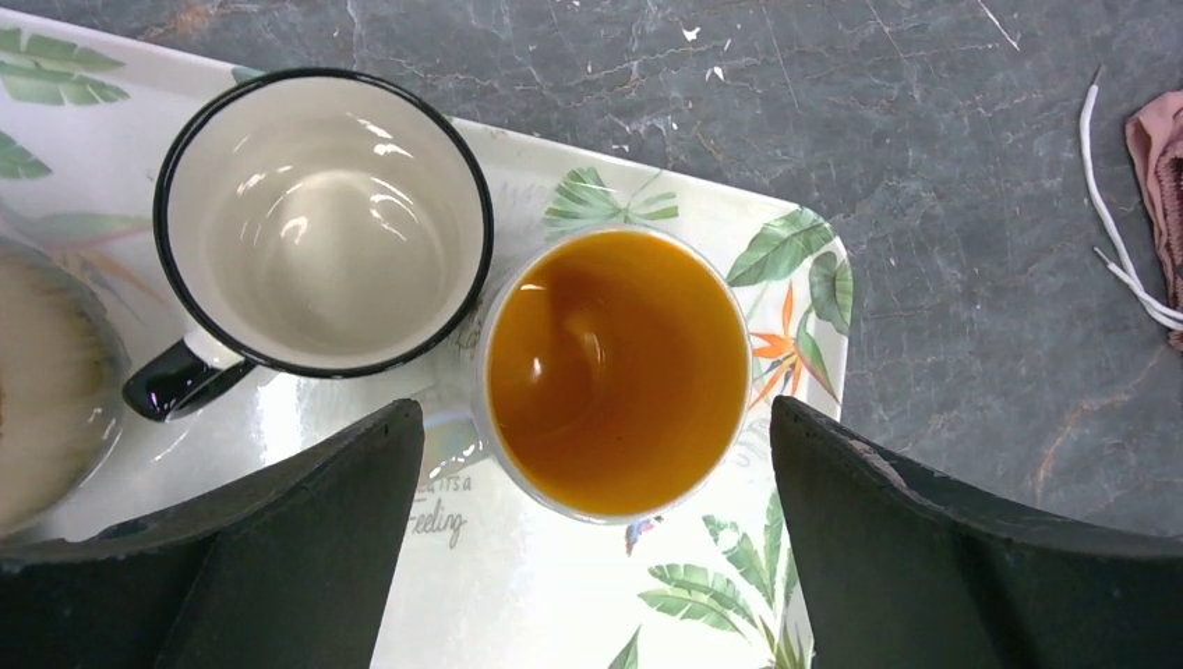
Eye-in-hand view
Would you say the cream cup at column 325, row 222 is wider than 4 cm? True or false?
true

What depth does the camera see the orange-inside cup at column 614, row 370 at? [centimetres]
roughly 27.5 cm

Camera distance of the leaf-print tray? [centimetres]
roughly 29.1 cm

